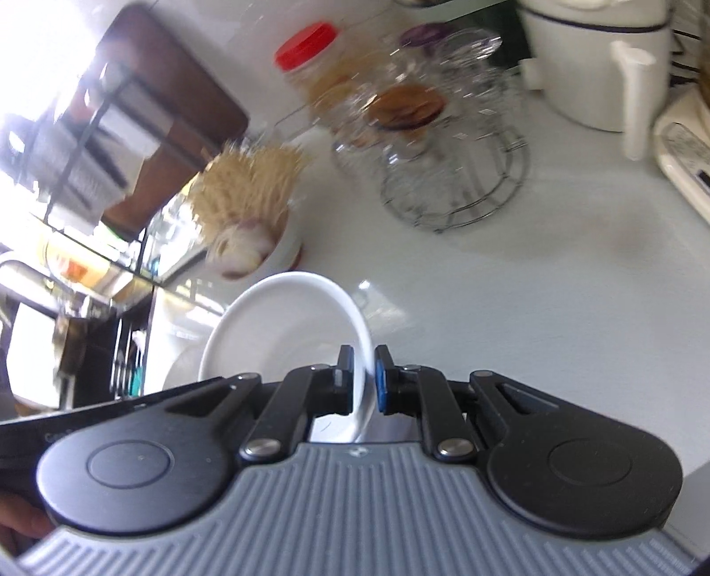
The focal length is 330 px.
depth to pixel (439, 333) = 270mm.
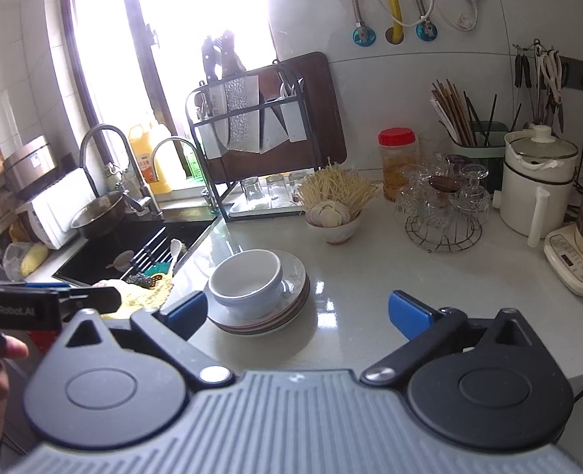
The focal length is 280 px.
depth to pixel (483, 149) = 498mm.
